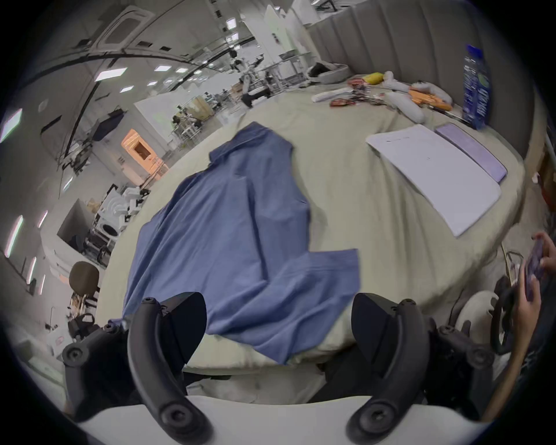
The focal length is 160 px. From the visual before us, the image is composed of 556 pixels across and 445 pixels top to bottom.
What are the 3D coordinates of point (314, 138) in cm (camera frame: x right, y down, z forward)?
(8.0, -18.4, 32.3)

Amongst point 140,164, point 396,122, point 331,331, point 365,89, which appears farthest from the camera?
point 140,164

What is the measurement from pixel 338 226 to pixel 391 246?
0.067 meters

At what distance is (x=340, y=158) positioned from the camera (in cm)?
25.4

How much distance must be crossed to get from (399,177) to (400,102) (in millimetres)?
242

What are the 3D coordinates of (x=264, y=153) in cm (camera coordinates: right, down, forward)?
(-3.3, -16.5, 36.8)

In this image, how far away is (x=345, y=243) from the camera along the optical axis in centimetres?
17.5

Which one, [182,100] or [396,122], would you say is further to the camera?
[182,100]

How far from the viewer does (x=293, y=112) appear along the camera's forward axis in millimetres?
477

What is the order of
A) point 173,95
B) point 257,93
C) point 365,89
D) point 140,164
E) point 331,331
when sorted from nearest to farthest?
point 331,331 < point 365,89 < point 257,93 < point 173,95 < point 140,164

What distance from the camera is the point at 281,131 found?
1.362 feet

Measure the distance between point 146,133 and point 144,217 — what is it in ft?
24.293

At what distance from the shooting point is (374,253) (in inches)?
6.04

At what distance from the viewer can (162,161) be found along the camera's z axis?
5.751 m

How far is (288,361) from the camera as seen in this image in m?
0.131

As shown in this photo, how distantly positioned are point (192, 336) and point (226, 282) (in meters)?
0.145

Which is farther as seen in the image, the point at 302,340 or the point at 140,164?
the point at 140,164

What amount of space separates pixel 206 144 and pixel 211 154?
436 mm

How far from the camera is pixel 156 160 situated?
566.0 cm

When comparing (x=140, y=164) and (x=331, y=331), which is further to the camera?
(x=140, y=164)

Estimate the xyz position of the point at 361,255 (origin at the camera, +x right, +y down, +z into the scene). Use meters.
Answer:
(0.089, 0.035, 0.159)

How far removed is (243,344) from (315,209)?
0.644 feet

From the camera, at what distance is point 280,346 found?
13.6 centimetres
